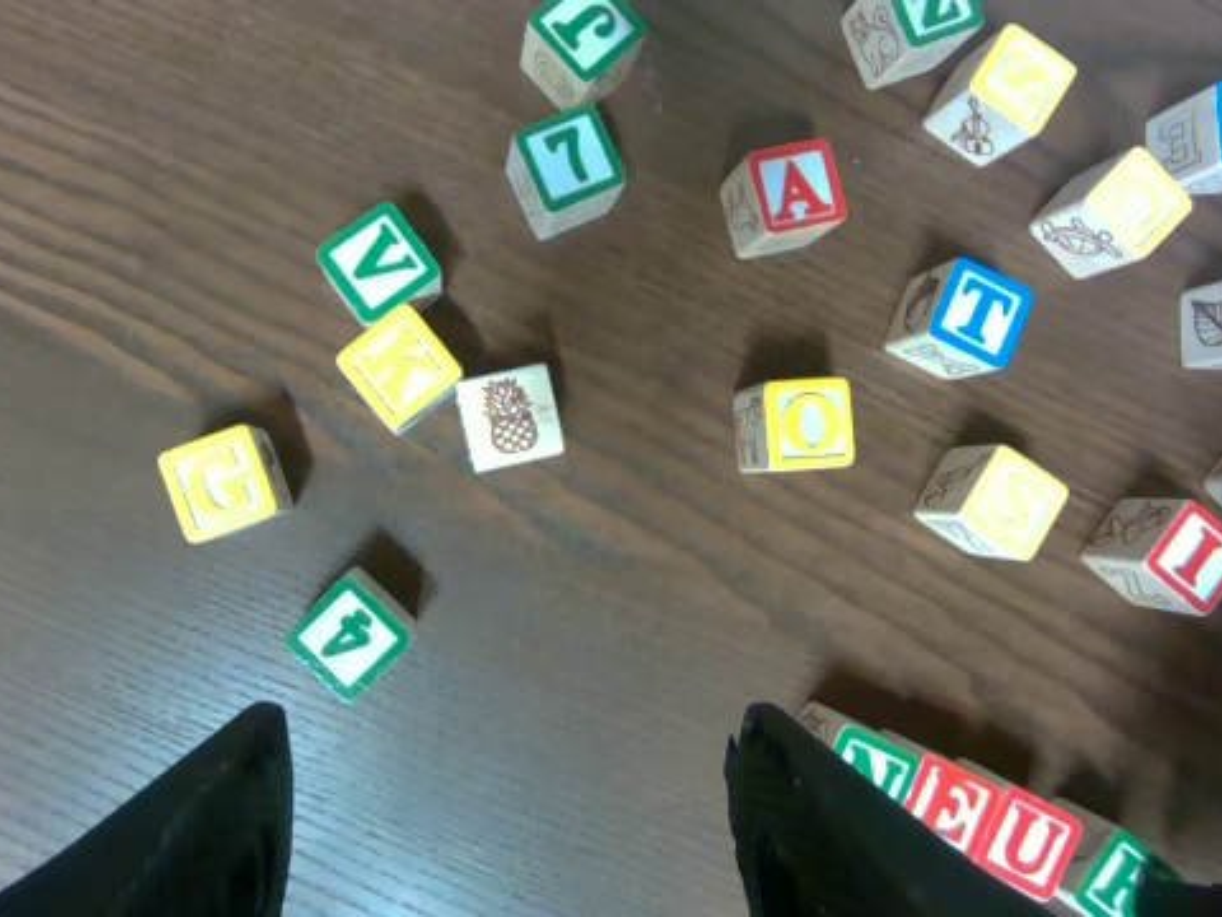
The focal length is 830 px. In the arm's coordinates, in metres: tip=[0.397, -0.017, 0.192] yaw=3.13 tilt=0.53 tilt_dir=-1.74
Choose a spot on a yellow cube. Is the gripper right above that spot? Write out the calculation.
Yellow cube: pixel (400, 368)
Where the gripper would land: (447, 589)
Error right in the image ≈ -0.017 m
Error up in the image ≈ 0.073 m
Image right, in the arm's axes = (cos(yaw), sin(yaw)) = (cos(3.13), sin(3.13)) = (-1.000, 0.012)
Image up, in the arm's axes = (-sin(yaw), cos(yaw)) = (-0.012, -1.000)
Move = error right · image right + error up · image up = -0.017 · (-1.000, 0.012) + 0.073 · (-0.012, -1.000) = (0.016, -0.073) m
New position = tip + move = (0.397, -0.017) + (0.016, -0.073) = (0.413, -0.090) m
Length of the move = √(0.016² + (-0.073)²) = 0.075 m
Lined up (within 0.02 m)? 0.075 ≥ 0.02, so no
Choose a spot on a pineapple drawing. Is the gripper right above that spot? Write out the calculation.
Pineapple drawing: pixel (512, 429)
Where the gripper would land: (447, 589)
Error right in the image ≈ 0.019 m
Error up in the image ≈ 0.054 m
Image right, in the arm's axes = (cos(yaw), sin(yaw)) = (cos(3.13), sin(3.13)) = (-1.000, 0.012)
Image up, in the arm's axes = (-sin(yaw), cos(yaw)) = (-0.012, -1.000)
Move = error right · image right + error up · image up = 0.019 · (-1.000, 0.012) + 0.054 · (-0.012, -1.000) = (-0.020, -0.054) m
New position = tip + move = (0.397, -0.017) + (-0.020, -0.054) = (0.377, -0.071) m
Length of the move = √((-0.020)² + (-0.054)²) = 0.058 m
Lined up (within 0.02 m)? 0.058 ≥ 0.02, so no
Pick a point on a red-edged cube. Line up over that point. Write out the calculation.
Red-edged cube: pixel (785, 189)
Where the gripper would land: (447, 589)
Error right in the image ≈ 0.109 m
Error up in the image ≈ 0.136 m
Image right, in the arm's axes = (cos(yaw), sin(yaw)) = (cos(3.13), sin(3.13)) = (-1.000, 0.012)
Image up, in the arm's axes = (-sin(yaw), cos(yaw)) = (-0.012, -1.000)
Move = error right · image right + error up · image up = 0.109 · (-1.000, 0.012) + 0.136 · (-0.012, -1.000) = (-0.111, -0.135) m
New position = tip + move = (0.397, -0.017) + (-0.111, -0.135) = (0.286, -0.152) m
Length of the move = √((-0.111)² + (-0.135)²) = 0.175 m
Already lined up (within 0.02 m)? 0.175 ≥ 0.02, so no
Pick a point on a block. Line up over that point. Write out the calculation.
Block: pixel (1123, 205)
Where the gripper would land: (447, 589)
Error right in the image ≈ 0.231 m
Error up in the image ≈ 0.137 m
Image right, in the arm's axes = (cos(yaw), sin(yaw)) = (cos(3.13), sin(3.13)) = (-1.000, 0.012)
Image up, in the arm's axes = (-sin(yaw), cos(yaw)) = (-0.012, -1.000)
Move = error right · image right + error up · image up = 0.231 · (-1.000, 0.012) + 0.137 · (-0.012, -1.000) = (-0.233, -0.134) m
New position = tip + move = (0.397, -0.017) + (-0.233, -0.134) = (0.164, -0.151) m
Length of the move = √((-0.233)² + (-0.134)²) = 0.269 m
Already lined up (within 0.02 m)? 0.269 ≥ 0.02, so no
